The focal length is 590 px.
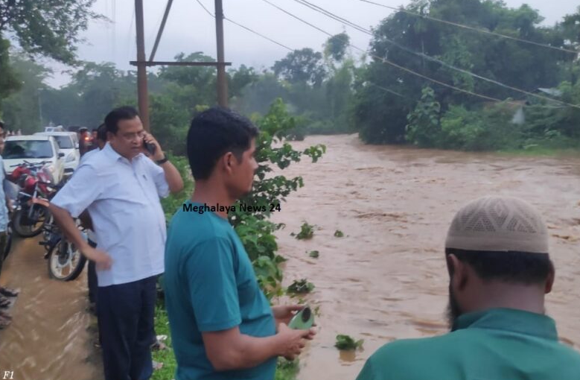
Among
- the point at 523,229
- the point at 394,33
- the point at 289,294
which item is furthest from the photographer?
the point at 394,33

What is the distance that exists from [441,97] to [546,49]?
730 centimetres

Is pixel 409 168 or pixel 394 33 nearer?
pixel 409 168

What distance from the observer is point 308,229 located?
445 inches

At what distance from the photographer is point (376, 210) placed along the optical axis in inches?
575

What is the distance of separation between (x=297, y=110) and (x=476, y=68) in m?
24.0

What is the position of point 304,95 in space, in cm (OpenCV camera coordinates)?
(148, -943, 5810)

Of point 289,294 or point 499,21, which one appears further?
point 499,21

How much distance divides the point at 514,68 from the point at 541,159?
1279 cm

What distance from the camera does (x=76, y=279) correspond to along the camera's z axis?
6494 mm

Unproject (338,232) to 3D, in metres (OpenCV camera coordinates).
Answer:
(0.96, 0.83, 11.59)

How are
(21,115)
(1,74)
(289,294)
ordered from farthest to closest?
(21,115), (1,74), (289,294)

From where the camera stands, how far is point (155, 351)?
430cm

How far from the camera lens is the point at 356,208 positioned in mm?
14918

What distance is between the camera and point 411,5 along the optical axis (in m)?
35.0

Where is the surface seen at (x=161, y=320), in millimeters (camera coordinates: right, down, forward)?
(-1091, 1100, 4940)

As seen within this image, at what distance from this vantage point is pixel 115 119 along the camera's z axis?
3235 mm

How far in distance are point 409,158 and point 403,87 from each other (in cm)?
875

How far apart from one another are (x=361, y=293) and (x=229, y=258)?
6.47 metres

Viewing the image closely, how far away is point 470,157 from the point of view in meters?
27.6

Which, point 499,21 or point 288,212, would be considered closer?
point 288,212

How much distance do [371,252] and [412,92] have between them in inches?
1047

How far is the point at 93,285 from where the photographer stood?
504cm
